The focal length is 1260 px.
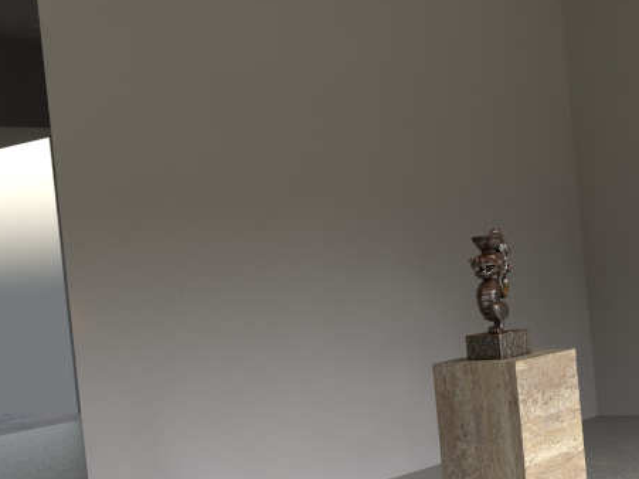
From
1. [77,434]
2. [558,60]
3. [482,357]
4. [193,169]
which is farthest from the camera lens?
[558,60]

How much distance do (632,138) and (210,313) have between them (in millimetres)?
3085

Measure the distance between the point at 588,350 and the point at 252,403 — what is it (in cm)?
276

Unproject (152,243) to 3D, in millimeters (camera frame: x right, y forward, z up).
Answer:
(-642, 4856, -15)

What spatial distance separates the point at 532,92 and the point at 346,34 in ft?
5.15

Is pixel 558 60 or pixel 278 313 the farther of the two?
pixel 558 60

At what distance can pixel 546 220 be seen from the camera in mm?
6999

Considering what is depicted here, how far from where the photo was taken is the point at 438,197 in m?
6.26

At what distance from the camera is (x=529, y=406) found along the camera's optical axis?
11.5 feet

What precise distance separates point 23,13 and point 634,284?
3.94 m

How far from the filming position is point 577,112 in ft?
23.8

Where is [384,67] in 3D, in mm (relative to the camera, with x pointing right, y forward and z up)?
(311, 6031, 815)

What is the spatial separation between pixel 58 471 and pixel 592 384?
3.76 meters

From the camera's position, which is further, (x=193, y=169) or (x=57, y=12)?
(x=193, y=169)

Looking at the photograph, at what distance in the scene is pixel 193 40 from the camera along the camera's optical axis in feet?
16.8

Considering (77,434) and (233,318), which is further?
(233,318)

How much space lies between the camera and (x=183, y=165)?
501 cm

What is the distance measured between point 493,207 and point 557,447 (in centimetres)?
314

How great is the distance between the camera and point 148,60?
493cm

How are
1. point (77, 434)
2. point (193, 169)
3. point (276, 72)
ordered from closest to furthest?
point (77, 434)
point (193, 169)
point (276, 72)

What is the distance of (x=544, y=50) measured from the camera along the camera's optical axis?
713 centimetres

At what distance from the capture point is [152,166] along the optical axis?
16.0 feet

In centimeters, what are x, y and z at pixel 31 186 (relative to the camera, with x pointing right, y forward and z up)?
(-101, 447, 18)
